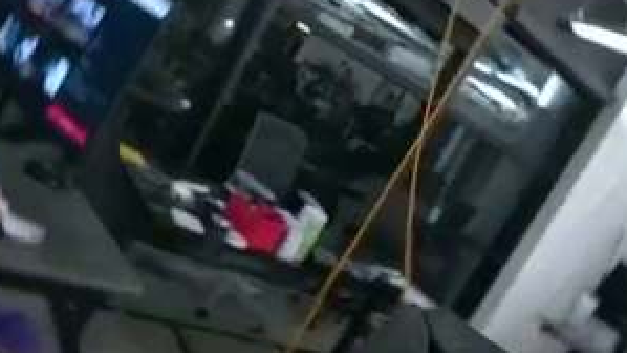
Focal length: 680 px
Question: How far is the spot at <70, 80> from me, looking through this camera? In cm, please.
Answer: Depth: 124.4 centimeters.

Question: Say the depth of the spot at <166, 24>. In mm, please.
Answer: Around 1170 millimeters.

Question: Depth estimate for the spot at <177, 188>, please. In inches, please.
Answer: About 110.4 inches.

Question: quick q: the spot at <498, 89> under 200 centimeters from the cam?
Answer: nope

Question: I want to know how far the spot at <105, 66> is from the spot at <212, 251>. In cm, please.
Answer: roughly 138.8 centimeters

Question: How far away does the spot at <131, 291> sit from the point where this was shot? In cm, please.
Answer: Somewhere near 132.6 centimeters.

